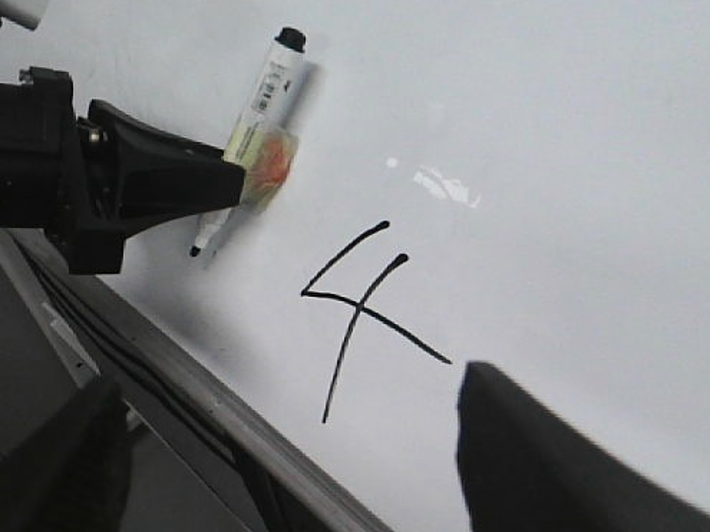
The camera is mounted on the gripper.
fingers to the white marker at (266,109) forward along the approach axis - 10 in
left or right from the jaws to the white marker at (266,109) - left
